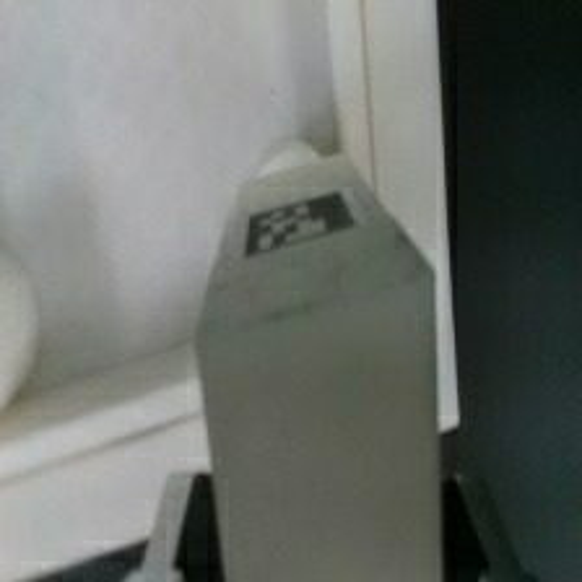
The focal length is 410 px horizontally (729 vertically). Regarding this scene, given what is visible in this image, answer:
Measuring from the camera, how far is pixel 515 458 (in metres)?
0.17

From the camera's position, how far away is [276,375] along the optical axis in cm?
6.1

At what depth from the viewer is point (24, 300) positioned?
15.0 cm

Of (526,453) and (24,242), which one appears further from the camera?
(526,453)

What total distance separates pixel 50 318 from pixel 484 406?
0.17 m

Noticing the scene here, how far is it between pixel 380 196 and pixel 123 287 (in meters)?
0.10

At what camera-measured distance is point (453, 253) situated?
159 millimetres

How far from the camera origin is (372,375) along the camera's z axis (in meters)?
0.07

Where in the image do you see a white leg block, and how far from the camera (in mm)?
[313, 365], 63 mm

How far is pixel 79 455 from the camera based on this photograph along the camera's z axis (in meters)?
0.14

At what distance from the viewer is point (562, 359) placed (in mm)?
167

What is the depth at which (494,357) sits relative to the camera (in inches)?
6.52

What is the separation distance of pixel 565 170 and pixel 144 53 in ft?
0.51

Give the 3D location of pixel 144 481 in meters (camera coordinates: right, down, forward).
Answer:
(-0.052, 0.038, 0.141)

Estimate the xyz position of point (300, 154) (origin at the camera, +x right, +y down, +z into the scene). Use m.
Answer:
(0.002, -0.026, 0.143)

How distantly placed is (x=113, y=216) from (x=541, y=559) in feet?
0.64

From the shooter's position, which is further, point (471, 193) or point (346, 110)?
point (471, 193)
